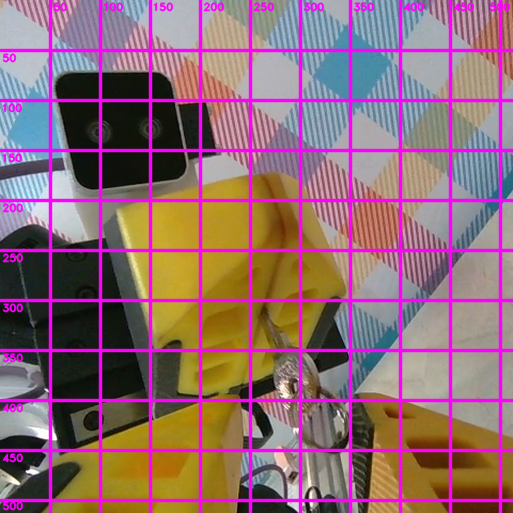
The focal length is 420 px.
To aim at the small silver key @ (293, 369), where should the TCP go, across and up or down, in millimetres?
left: 1 millimeter, up: 11 millimeters
